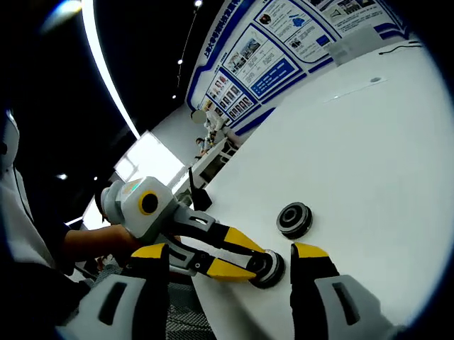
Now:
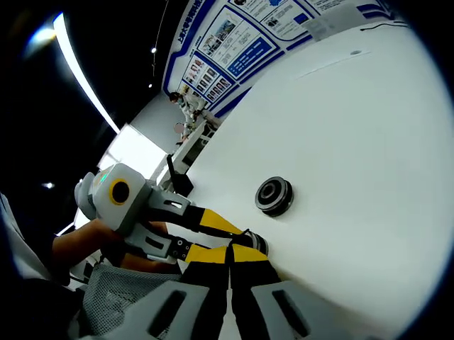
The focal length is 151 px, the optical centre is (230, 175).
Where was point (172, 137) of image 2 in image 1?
[191, 150]
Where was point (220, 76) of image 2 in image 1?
[244, 94]
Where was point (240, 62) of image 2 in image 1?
[263, 82]
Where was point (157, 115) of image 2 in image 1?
[178, 127]
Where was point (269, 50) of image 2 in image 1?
[291, 72]
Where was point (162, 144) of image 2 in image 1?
[180, 155]
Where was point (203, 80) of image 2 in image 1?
[227, 97]
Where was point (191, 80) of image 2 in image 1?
[214, 95]
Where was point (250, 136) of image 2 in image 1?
[273, 160]
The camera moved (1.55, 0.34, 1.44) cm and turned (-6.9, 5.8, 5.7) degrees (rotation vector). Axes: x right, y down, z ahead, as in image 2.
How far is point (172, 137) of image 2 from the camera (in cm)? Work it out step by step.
In image 1: (191, 150)
Lens distortion: too large to triangulate
Depth by eye: about 395.4 cm
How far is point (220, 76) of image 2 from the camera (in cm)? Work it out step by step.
In image 1: (244, 94)
Lens distortion: too large to triangulate
Depth by eye: about 247.6 cm
